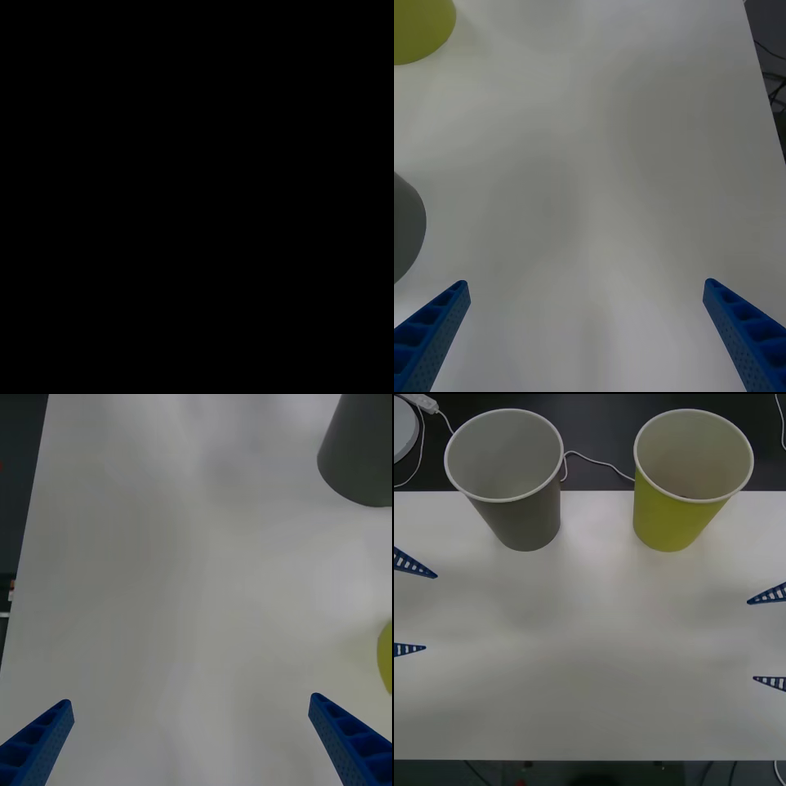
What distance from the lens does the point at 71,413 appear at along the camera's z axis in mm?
545

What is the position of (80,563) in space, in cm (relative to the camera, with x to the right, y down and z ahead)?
(-14.6, -3.3, 40.6)

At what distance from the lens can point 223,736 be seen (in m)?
0.327

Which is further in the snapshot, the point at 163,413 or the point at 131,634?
the point at 163,413

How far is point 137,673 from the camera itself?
346 mm

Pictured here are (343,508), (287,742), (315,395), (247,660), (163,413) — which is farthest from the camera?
(315,395)

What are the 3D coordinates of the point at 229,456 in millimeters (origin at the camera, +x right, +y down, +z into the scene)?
(53, -216, 536)

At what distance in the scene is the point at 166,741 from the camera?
316mm

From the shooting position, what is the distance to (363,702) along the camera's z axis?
0.359m

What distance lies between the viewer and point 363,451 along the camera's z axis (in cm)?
45.0

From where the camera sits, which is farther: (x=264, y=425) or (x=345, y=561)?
(x=264, y=425)

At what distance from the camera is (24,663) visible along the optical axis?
0.337m

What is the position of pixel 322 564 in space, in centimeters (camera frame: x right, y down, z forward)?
(17.4, -3.5, 44.8)

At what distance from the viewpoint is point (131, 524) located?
445mm

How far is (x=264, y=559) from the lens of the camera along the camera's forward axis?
443 millimetres

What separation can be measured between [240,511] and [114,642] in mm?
263

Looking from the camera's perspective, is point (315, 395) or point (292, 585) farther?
point (315, 395)

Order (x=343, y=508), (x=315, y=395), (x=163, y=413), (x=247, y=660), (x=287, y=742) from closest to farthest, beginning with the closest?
(x=287, y=742)
(x=247, y=660)
(x=343, y=508)
(x=163, y=413)
(x=315, y=395)

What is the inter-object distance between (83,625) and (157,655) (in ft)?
0.304

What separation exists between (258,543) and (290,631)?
0.440 ft

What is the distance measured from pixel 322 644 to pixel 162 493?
30.3cm

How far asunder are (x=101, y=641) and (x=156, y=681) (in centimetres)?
7.8

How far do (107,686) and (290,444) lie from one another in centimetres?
49.2
